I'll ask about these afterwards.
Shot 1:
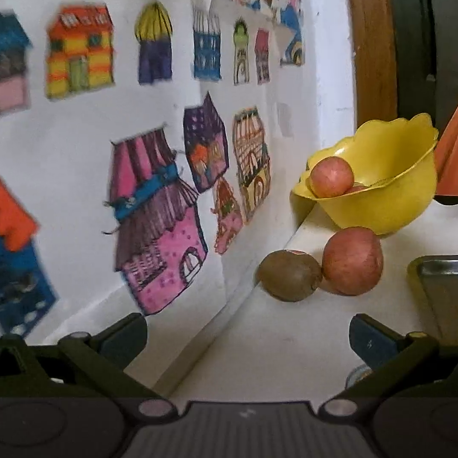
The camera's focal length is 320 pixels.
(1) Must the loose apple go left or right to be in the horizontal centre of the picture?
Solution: left
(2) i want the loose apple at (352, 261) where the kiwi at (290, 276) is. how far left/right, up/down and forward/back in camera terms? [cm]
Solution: 5.9 left / 1.5 down / 1.5 forward
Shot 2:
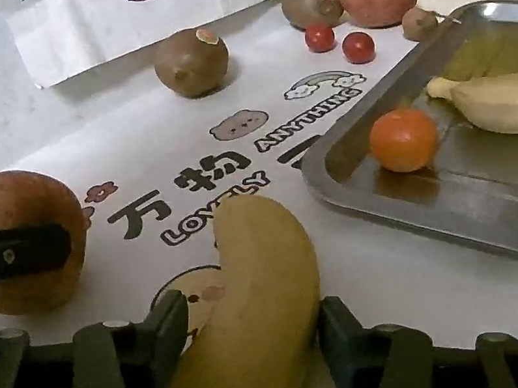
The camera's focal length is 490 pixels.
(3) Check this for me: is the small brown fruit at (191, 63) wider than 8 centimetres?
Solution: nope
